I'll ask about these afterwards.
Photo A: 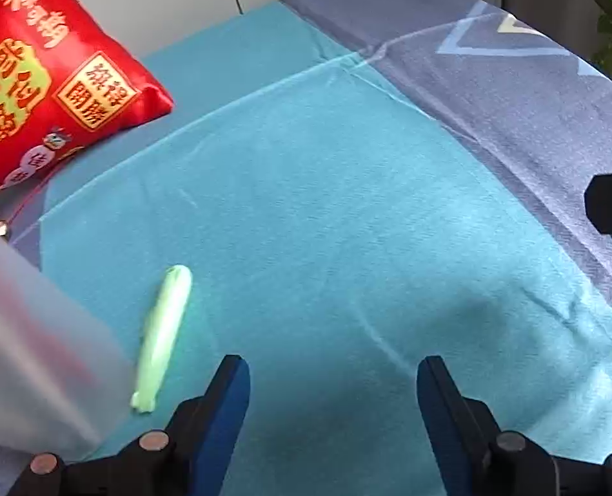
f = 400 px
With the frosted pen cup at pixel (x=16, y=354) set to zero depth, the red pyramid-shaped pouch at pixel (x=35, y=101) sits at 10.8 centimeters.
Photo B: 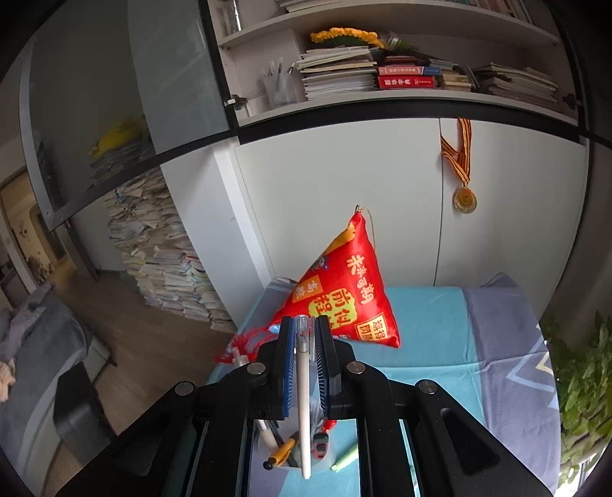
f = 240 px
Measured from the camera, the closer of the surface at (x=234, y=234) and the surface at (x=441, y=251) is the surface at (x=441, y=251).
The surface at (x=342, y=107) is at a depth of 45.7 centimeters.
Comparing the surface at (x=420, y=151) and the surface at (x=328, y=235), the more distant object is the surface at (x=328, y=235).
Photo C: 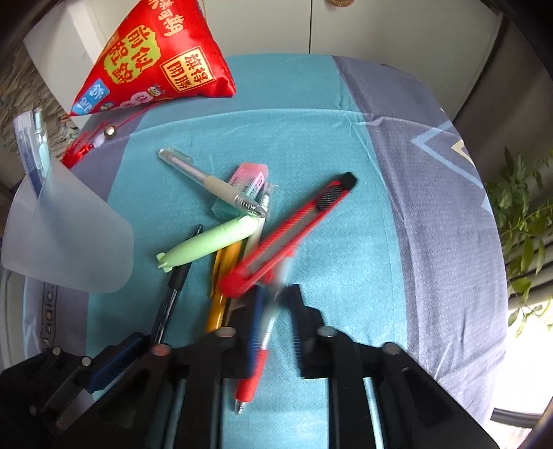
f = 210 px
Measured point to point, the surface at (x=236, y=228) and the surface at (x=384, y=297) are 10.4 centimeters apart.
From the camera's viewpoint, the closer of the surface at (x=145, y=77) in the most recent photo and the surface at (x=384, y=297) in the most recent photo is the surface at (x=384, y=297) in the most recent photo.
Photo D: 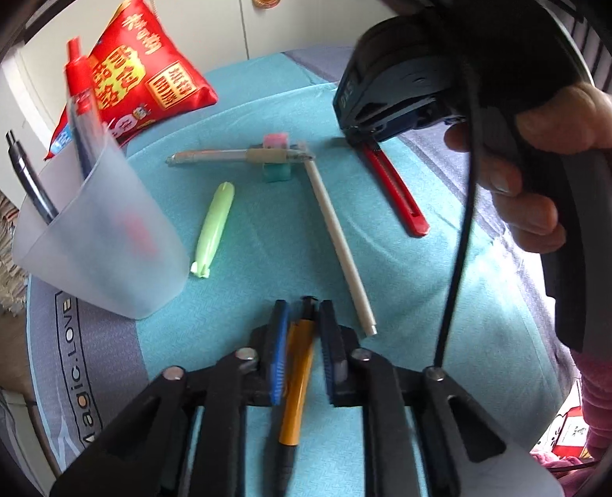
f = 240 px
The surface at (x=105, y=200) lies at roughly 6.4 centimeters from the camera.
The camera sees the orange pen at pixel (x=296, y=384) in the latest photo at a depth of 10.4 centimeters.
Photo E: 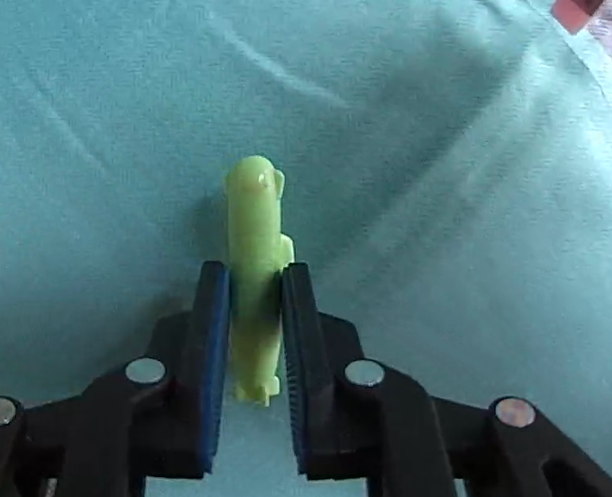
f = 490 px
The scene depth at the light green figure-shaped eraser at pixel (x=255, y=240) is 11.8 centimeters.
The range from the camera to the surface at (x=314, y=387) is 7.9 centimeters.
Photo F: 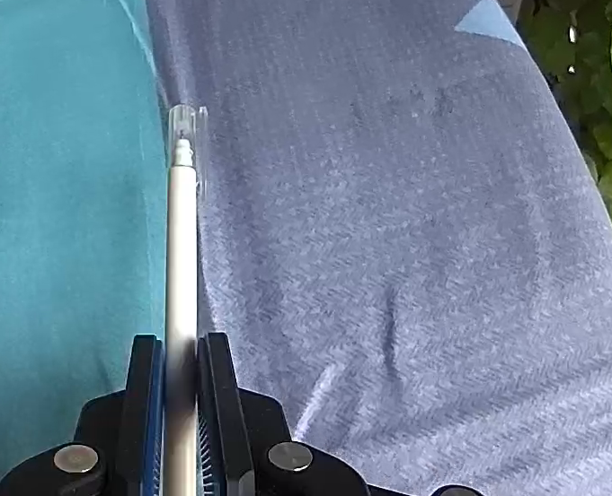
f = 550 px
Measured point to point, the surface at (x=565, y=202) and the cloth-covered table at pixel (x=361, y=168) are 7.4 centimeters apart.
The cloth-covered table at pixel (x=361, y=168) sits 18.9 centimeters from the camera.
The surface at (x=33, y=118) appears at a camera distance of 20.5 centimeters.
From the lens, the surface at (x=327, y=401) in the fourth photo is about 10.5 centimeters away.
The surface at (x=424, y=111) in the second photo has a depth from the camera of 39.9 centimeters.
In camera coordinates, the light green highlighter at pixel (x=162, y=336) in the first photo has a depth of 15.9 centimeters.
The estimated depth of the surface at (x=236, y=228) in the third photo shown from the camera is 12.2 centimeters.
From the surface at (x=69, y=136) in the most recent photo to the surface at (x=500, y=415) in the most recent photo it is 18.4 centimeters.
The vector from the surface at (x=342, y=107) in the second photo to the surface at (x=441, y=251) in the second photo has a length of 45.5 centimeters.
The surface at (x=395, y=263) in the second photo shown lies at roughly 64.3 centimeters from the camera.
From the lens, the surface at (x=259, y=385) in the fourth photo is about 6.9 centimeters away.
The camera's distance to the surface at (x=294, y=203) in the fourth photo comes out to 16.1 centimeters.
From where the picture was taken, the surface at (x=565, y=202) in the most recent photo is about 17.9 centimeters away.
